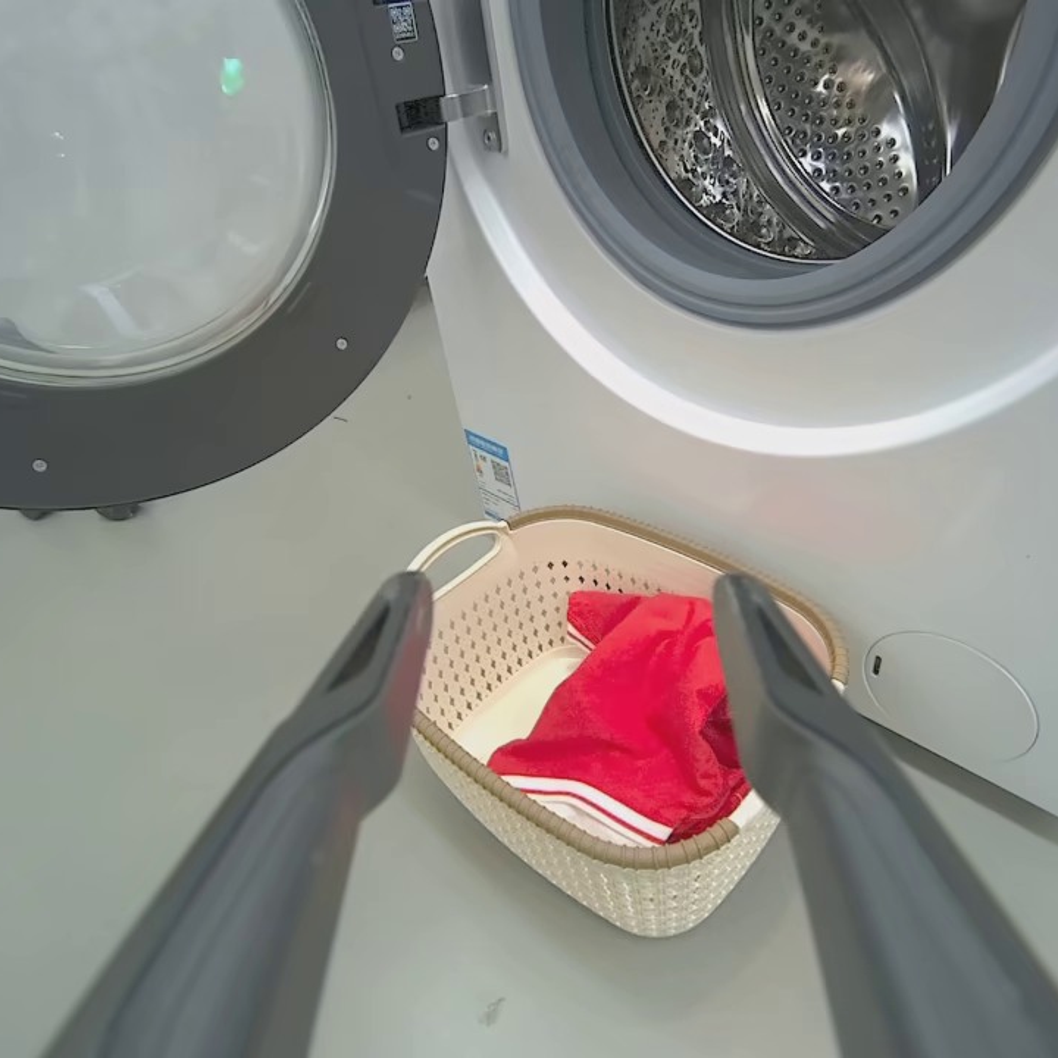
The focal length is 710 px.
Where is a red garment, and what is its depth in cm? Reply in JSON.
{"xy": [632, 736], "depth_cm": 46.9}
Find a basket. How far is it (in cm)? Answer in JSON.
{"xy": [573, 548], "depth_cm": 57.2}
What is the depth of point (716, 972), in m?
0.420
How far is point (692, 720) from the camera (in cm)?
43.4
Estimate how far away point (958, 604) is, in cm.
40.8
